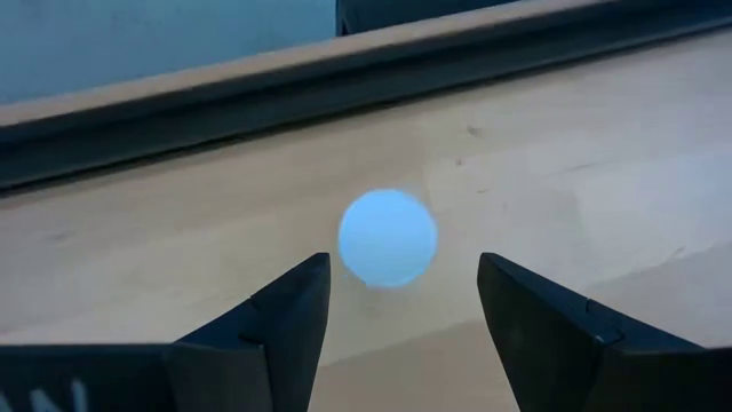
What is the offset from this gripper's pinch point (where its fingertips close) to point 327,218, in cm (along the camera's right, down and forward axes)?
(-2.8, -1.5, 5.2)

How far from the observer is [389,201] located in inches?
3.95

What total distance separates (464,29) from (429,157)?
56 mm

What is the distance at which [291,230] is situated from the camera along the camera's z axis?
0.159m

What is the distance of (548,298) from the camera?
0.075m

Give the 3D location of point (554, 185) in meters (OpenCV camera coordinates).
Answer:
(0.086, -0.011, 0.173)

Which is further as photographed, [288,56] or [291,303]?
[288,56]

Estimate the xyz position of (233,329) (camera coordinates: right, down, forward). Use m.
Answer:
(-0.023, 0.020, 0.063)

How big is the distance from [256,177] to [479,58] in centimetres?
10.9

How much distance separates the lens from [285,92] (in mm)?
149

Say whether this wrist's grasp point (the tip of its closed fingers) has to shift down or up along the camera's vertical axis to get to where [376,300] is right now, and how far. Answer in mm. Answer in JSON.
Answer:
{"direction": "down", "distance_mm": 20}

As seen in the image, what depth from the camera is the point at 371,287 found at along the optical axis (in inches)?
6.30

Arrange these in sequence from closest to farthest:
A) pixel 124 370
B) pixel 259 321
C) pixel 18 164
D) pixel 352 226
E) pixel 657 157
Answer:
pixel 124 370 → pixel 259 321 → pixel 352 226 → pixel 18 164 → pixel 657 157

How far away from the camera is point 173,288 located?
5.98 inches

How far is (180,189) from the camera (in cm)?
15.6

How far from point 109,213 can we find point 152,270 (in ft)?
0.099

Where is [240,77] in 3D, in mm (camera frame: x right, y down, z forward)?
(-51, -52, 146)

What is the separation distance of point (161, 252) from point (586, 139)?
0.653ft

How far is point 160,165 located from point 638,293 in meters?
0.223

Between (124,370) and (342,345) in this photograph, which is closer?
(124,370)

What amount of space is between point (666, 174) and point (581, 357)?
16.5 cm

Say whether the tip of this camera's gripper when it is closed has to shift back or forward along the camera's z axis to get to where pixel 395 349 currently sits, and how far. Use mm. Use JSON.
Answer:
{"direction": "forward", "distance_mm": 49}

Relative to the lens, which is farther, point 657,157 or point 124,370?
point 657,157

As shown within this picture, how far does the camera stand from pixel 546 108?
6.94 inches

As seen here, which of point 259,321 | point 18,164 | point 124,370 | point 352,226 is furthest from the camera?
point 18,164

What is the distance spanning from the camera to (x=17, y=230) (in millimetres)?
148

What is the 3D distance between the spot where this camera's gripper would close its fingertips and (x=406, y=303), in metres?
0.056
